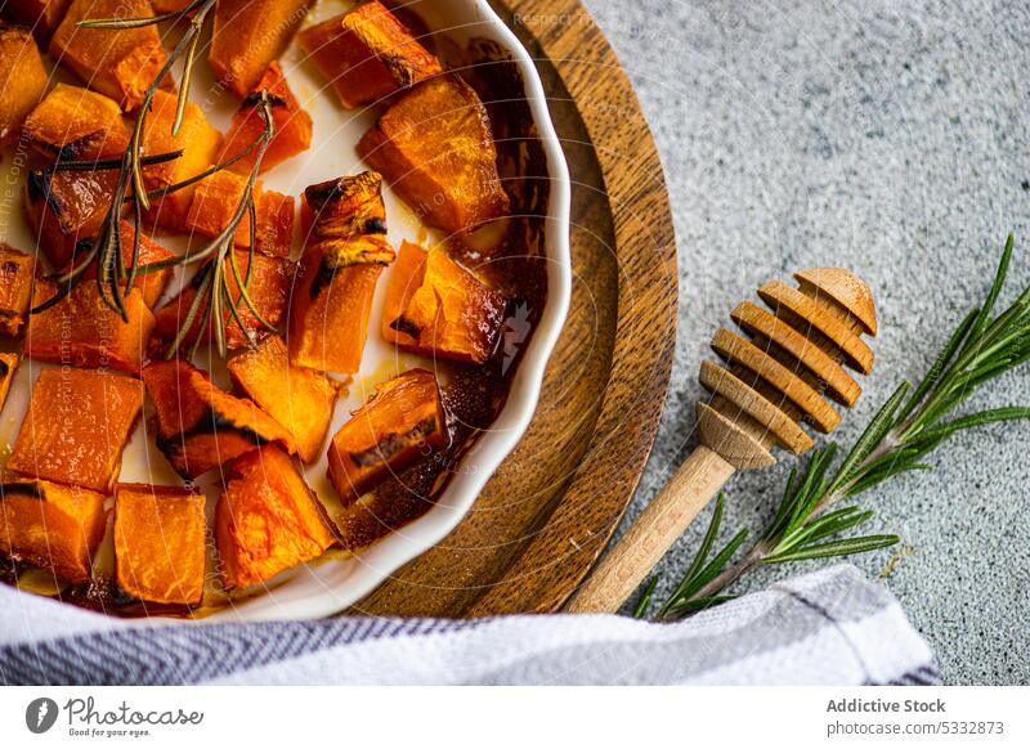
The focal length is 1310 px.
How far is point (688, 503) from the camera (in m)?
0.302
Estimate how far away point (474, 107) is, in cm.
29.1
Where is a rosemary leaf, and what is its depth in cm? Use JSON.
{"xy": [834, 548], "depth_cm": 29.9}
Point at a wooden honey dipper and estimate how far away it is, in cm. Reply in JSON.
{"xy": [751, 409], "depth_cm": 29.6}
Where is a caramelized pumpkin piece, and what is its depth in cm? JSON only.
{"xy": [337, 273], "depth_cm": 27.1}
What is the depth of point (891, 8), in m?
0.315
